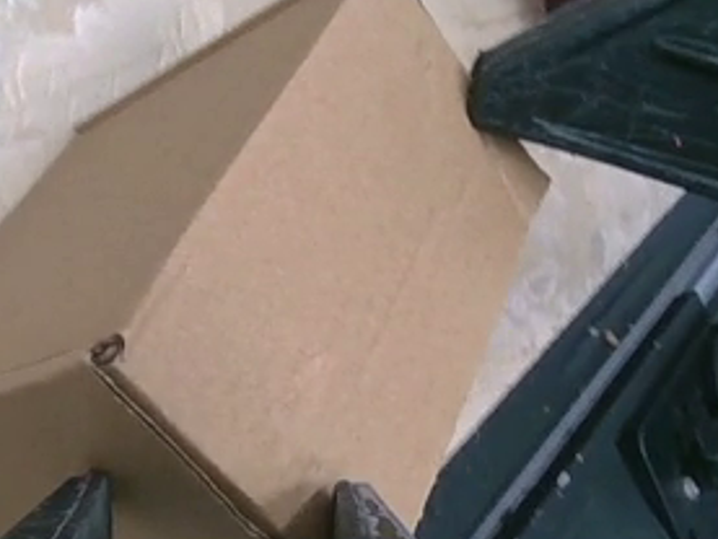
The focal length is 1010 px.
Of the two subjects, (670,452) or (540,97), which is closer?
(540,97)

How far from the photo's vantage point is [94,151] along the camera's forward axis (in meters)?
0.223

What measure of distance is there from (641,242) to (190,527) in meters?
0.391

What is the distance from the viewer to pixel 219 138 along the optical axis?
0.162 meters

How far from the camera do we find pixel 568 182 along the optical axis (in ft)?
1.491

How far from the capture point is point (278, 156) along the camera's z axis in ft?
0.508

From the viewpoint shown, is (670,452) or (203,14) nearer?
(203,14)

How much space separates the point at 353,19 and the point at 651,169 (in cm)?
6.7

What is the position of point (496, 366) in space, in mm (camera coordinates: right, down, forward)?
(50, 36, 377)

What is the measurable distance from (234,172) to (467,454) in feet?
0.736

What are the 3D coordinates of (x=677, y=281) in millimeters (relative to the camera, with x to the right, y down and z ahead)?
(157, 6, 515)

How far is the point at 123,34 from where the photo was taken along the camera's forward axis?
276 millimetres

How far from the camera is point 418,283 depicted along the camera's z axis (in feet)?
0.574

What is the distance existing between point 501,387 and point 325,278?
23.0 centimetres

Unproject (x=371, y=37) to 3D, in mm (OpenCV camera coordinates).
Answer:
(2, -41, 184)

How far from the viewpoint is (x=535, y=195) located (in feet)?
0.704

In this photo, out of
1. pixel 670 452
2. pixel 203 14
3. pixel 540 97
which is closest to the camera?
pixel 540 97

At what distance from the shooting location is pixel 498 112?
20.3 cm

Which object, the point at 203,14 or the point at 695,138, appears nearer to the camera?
the point at 695,138

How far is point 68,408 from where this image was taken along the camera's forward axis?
0.431ft

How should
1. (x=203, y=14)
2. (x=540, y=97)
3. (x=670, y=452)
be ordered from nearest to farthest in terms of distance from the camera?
(x=540, y=97), (x=203, y=14), (x=670, y=452)

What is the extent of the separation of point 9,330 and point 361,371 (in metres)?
0.056
